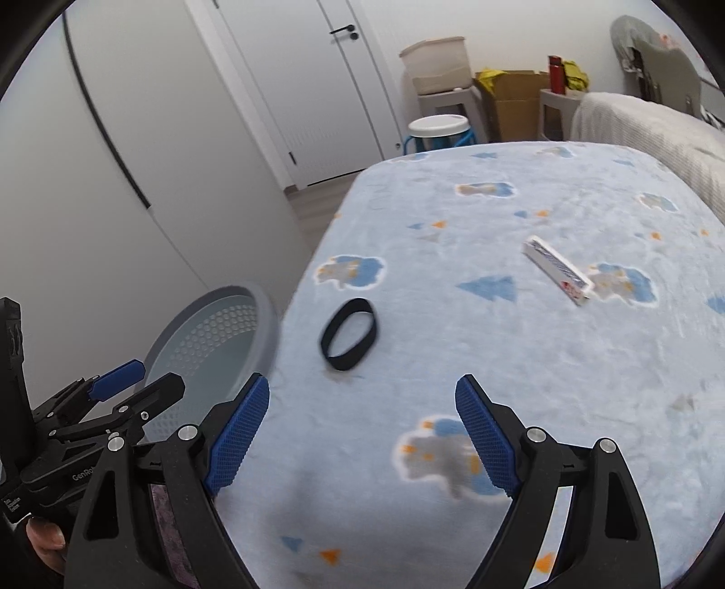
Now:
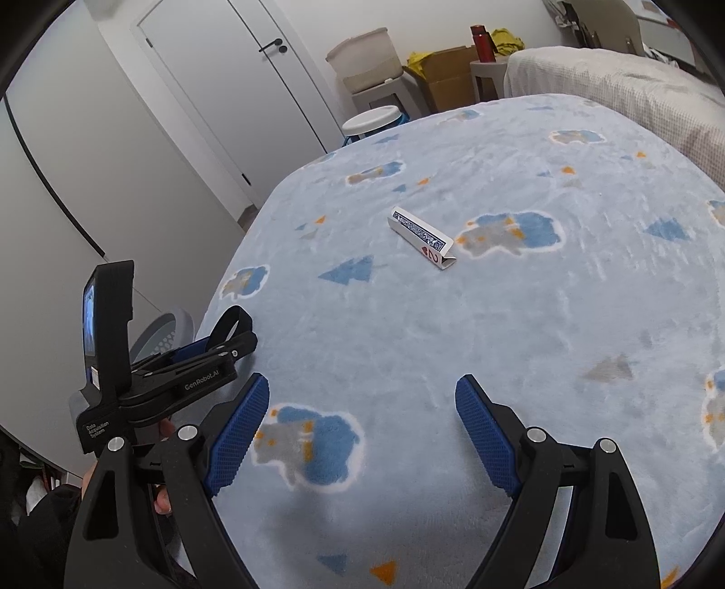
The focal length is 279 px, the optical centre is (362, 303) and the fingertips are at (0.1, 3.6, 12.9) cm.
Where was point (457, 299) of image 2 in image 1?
[594, 334]
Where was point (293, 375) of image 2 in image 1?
[446, 387]
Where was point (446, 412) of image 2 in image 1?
[595, 427]
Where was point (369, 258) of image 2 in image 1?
[510, 279]
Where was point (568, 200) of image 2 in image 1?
[659, 264]
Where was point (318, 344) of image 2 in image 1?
[473, 357]
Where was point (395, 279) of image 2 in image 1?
[541, 305]
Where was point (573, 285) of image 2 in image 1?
[665, 337]
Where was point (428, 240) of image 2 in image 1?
[571, 277]
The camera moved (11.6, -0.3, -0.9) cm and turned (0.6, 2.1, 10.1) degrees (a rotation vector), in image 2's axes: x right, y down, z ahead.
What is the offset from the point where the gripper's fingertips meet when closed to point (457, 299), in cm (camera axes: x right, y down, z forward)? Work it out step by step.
Match in image 1: (594, 334)
Lens distortion: too large to triangulate
Estimated depth ≈ 17.9 cm
Right of the camera ≈ 6.3 cm
Down from the camera ≈ -0.3 cm
Offset = (right, down, depth) - fingertips = (6.3, -0.3, 17.9) - (0.1, 3.6, 12.9) = (6.2, -3.9, 5.0) cm
Between the fingers? no
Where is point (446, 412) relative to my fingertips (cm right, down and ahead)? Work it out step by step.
Match in image 1: (595, 427)
Lens distortion: too large to triangulate
Estimated depth ≈ 13.6 cm
Right of the camera ≈ 4.5 cm
Down from the camera ≈ 5.8 cm
Offset = (right, down, depth) - fingertips = (4.5, 5.8, 13.6) - (0.1, 3.6, 12.9) = (4.4, 2.2, 0.7) cm
Between the fingers? no
